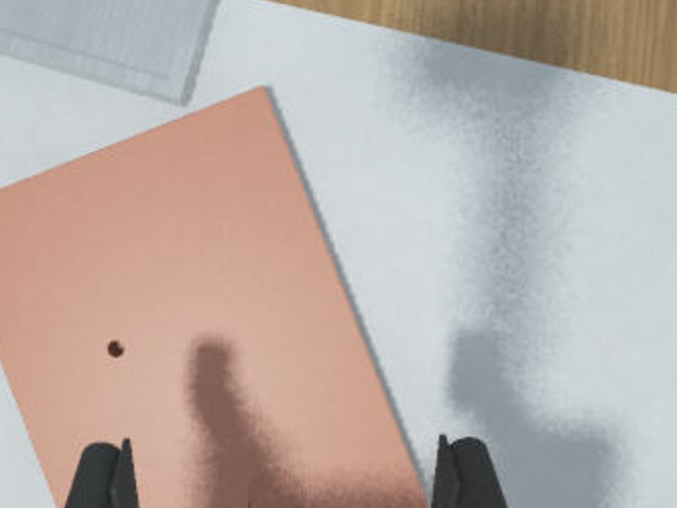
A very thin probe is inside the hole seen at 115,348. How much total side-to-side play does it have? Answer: 0.006 m
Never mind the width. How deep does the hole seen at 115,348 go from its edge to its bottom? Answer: 0.009 m
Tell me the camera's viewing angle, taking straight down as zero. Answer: 3°
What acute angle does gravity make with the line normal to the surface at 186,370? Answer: 0°
